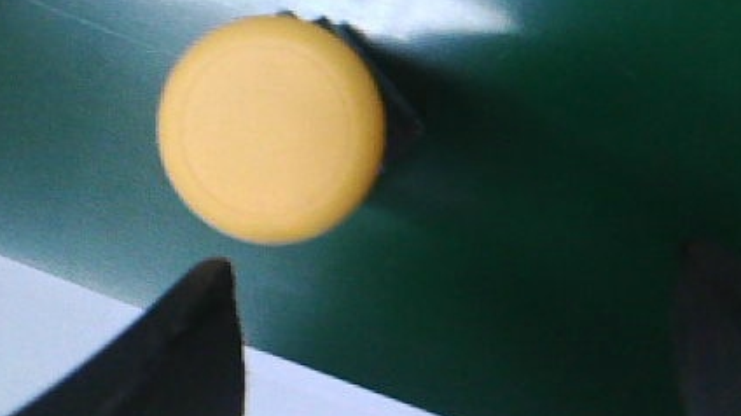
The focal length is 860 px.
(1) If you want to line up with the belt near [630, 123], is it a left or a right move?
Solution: right
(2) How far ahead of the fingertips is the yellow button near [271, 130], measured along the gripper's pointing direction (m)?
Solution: 0.032
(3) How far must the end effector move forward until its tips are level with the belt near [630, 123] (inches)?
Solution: 3.9
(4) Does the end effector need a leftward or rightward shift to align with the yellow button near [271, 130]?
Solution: left
